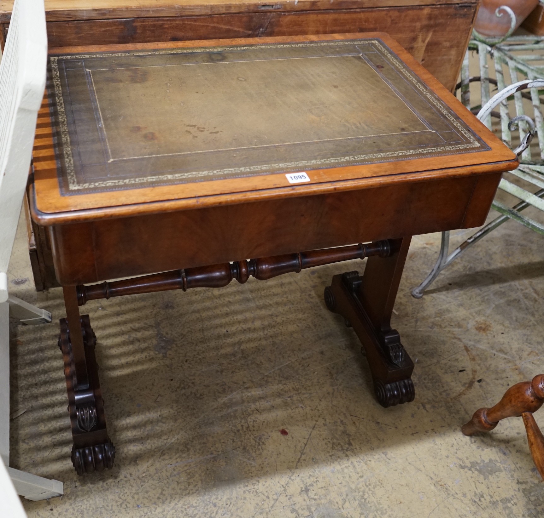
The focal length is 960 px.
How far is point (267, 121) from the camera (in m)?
1.628
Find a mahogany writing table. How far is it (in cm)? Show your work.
Position in the image: (249, 183)
Endpoints: (33, 212), (510, 150)
Apparent size = √((510 - 33)² + (212 - 150)²) = 481 px
Actual size ≈ 80.5 cm
Distance from the camera = focal length × actual size / apparent size = 960 × 80.5 / 481 = 160.7 cm
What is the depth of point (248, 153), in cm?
154.4
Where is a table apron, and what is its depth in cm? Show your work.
Position in the image: (264, 228)
Endpoints: (55, 258), (492, 196)
Apparent size = √((492 - 55)² + (258 - 196)²) = 441 px
Actual size ≈ 71.1 cm
Distance from the camera = focal length × actual size / apparent size = 960 × 71.1 / 441 = 154.8 cm
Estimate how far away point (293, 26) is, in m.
2.038
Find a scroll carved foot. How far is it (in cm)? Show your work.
Position in the image: (86, 405)
Endpoints: (80, 317), (93, 471)
Apparent size = √((93 - 80)² + (471 - 317)²) = 155 px
Actual size ≈ 28.6 cm
Distance from the camera = focal length × actual size / apparent size = 960 × 28.6 / 155 = 177.1 cm
